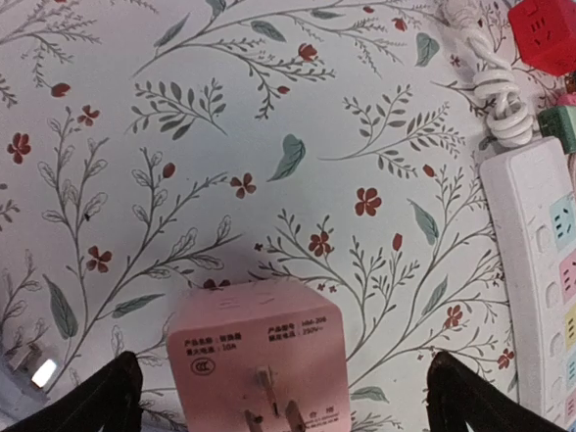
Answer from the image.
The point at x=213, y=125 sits 0.165 meters from the camera.
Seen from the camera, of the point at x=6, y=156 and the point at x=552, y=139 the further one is the point at x=552, y=139.
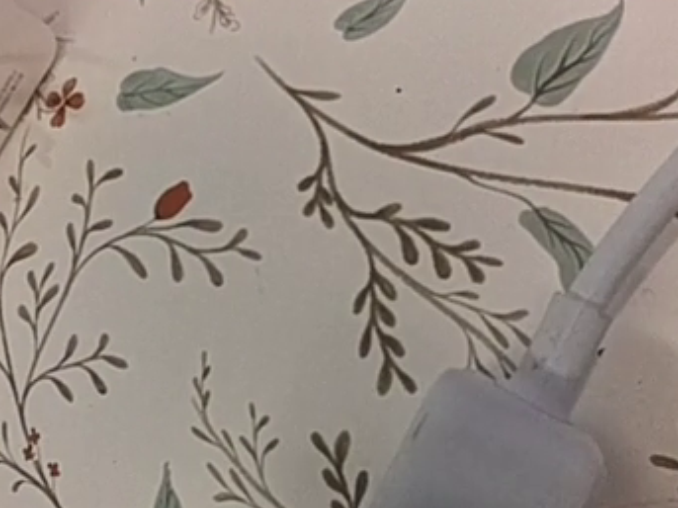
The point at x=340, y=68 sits 0.152 meters from the camera.
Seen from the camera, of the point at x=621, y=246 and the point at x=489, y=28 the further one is the point at x=489, y=28.
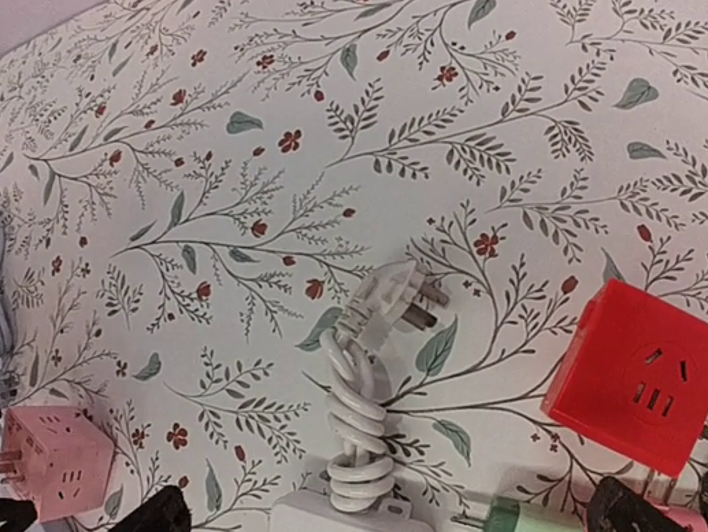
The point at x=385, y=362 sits 0.237 meters from the camera.
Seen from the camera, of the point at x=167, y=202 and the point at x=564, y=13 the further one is the point at x=167, y=202.
